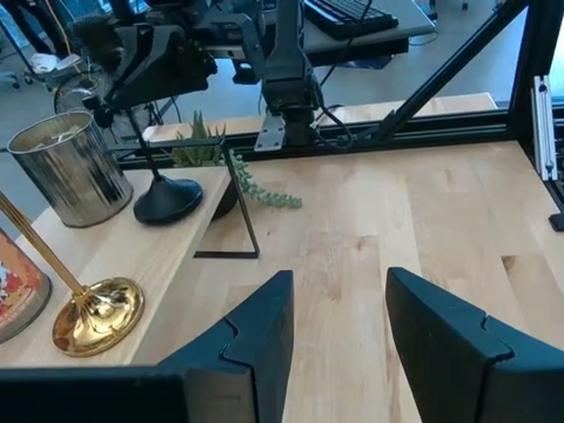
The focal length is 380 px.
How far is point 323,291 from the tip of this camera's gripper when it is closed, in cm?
35.5

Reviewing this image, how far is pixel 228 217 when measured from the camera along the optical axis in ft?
1.945

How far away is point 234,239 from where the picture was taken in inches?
21.75

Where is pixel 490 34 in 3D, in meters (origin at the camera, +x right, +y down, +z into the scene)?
(0.295, -0.250, 0.520)

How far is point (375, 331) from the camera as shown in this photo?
1.314 ft

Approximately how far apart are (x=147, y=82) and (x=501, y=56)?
559 millimetres

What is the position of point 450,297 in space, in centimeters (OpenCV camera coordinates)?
(3.7, 1.9, 8.2)

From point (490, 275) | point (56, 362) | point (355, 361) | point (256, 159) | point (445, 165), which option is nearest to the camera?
point (56, 362)

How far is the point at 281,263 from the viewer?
0.502 m

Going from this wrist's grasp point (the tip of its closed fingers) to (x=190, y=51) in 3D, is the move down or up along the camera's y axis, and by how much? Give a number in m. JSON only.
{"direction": "up", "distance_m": 0.155}

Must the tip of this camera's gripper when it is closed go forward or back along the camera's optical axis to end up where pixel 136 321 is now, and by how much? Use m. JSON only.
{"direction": "forward", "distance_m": 0.174}

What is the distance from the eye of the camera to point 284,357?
0.085 m

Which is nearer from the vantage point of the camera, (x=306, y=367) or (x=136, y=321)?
(x=136, y=321)

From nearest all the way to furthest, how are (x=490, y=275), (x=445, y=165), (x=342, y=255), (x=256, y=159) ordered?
(x=490, y=275)
(x=342, y=255)
(x=445, y=165)
(x=256, y=159)

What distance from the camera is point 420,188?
0.563 metres

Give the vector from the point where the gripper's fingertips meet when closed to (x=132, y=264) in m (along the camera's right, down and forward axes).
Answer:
(-0.145, 0.026, 0.225)

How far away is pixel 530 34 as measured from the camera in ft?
1.664

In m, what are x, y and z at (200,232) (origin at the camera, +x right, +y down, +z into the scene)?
(-0.076, 0.019, 0.359)

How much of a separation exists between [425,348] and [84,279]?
32.4 centimetres

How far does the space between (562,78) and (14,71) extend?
212.63 inches

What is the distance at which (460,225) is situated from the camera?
0.491 m

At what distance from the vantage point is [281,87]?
0.611 m

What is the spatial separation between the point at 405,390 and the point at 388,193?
299mm

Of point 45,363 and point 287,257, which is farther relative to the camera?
point 287,257

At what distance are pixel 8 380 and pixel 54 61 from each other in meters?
5.366

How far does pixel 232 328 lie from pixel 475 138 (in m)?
0.660
